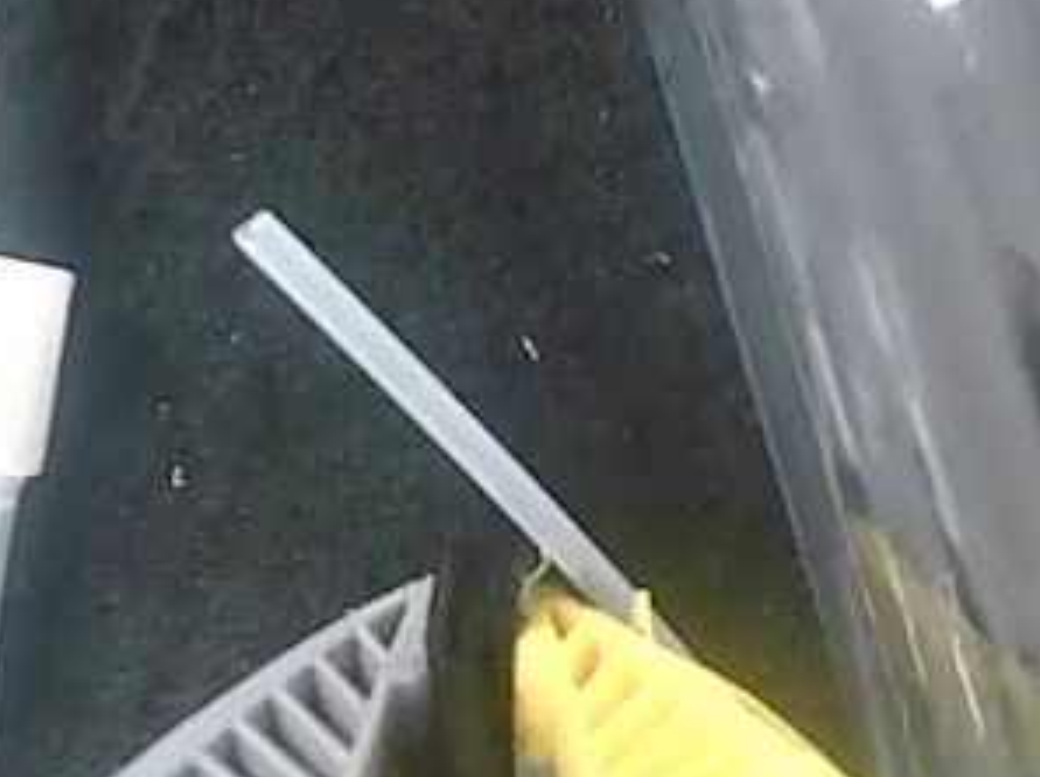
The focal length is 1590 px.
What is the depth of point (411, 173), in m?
0.15
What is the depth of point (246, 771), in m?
0.11
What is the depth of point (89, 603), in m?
0.14
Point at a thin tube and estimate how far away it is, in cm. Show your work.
Pixel: (428, 404)
Endpoints: (245, 220), (636, 611)
Size in pixels = √((636 − 245)² + (611 − 220)²) = 553 px
Real size ≈ 5.0 cm
Distance = focal length × real size ÷ size in pixels = 1590 × 5.0 ÷ 553 = 14.4 cm
